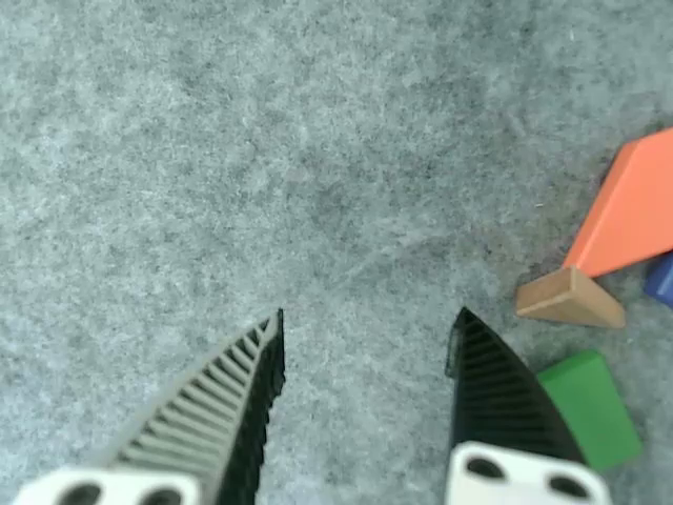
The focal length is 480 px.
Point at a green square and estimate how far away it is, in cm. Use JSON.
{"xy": [589, 404], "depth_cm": 14.1}
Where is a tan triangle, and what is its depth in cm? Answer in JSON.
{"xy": [568, 299], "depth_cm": 12.8}
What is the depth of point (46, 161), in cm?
14.5
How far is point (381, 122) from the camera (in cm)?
14.5
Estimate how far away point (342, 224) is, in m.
0.147
